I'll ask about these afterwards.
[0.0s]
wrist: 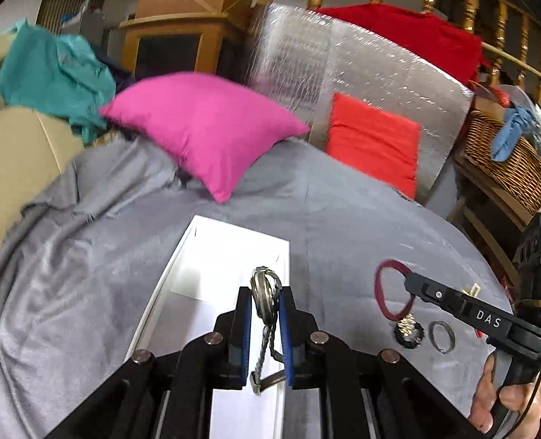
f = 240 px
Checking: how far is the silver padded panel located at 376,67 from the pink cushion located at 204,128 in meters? Somewhere around 0.814 m.
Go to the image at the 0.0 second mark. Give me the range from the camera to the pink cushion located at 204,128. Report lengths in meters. Roughly 0.383 m from the viewpoint.
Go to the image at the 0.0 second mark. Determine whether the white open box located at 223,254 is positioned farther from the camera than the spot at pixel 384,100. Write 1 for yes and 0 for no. 0
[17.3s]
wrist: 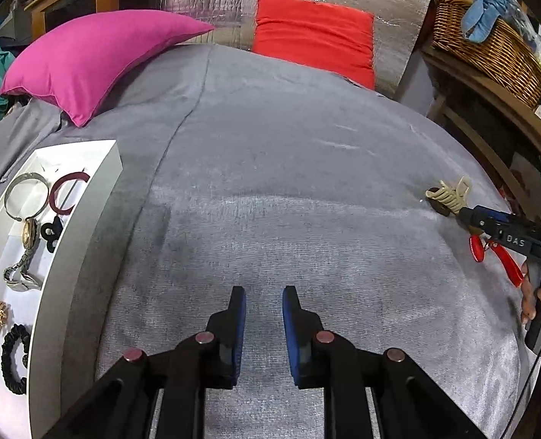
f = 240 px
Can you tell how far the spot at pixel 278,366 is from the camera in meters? 0.130 m, roughly.
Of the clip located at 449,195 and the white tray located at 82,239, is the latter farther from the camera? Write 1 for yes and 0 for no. 0
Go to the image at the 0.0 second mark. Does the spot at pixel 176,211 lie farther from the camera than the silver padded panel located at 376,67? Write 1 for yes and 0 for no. 0
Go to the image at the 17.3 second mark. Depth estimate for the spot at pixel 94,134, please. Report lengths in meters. The camera is 0.256 m from the spot at pixel 94,134.
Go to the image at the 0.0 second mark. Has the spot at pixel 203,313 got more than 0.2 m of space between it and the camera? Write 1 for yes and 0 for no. 1
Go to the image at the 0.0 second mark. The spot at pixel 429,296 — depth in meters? Around 0.159 m.
